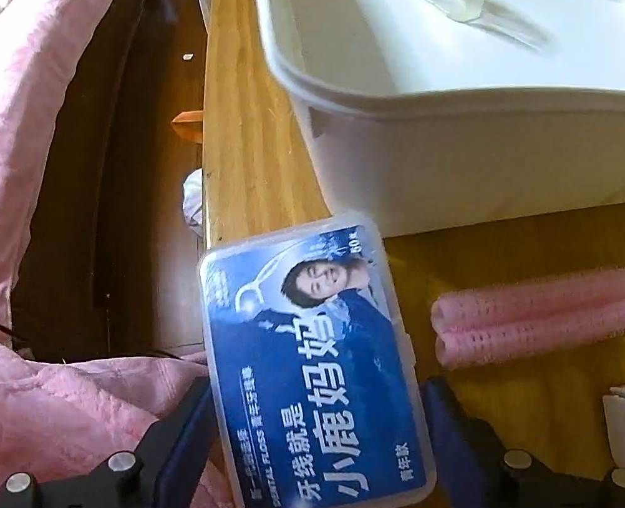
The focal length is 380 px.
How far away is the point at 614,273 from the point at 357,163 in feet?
0.36

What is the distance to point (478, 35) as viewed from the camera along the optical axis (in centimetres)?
18.2

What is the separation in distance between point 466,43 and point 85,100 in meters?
1.13

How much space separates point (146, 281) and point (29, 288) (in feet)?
1.03

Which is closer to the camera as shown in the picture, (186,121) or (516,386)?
(516,386)

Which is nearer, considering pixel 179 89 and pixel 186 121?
pixel 186 121

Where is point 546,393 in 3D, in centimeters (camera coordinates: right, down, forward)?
(8.8, 5.1, 11.9)

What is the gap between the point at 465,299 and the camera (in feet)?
0.40

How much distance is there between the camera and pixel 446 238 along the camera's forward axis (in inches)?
5.62

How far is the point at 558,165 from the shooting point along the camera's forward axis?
0.312 ft

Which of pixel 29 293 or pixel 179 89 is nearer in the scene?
pixel 29 293

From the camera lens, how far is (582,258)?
13.5 cm

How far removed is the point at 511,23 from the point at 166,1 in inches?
66.08

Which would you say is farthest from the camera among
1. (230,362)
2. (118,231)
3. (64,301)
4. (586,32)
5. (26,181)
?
(118,231)

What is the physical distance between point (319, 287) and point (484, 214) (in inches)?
2.78

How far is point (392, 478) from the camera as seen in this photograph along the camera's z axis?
85 millimetres

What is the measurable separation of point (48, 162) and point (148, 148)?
33.0cm

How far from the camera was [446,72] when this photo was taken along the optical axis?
0.17 metres

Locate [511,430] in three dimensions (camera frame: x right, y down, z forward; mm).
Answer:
(72, 63, 117)

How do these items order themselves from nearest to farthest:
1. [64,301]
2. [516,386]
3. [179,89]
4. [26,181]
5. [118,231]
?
[516,386] → [26,181] → [64,301] → [118,231] → [179,89]

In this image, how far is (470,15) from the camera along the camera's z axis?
18.8 cm

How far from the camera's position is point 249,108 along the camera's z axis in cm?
17.4

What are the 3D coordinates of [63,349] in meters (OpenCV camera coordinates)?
(-0.566, 0.205, 0.727)
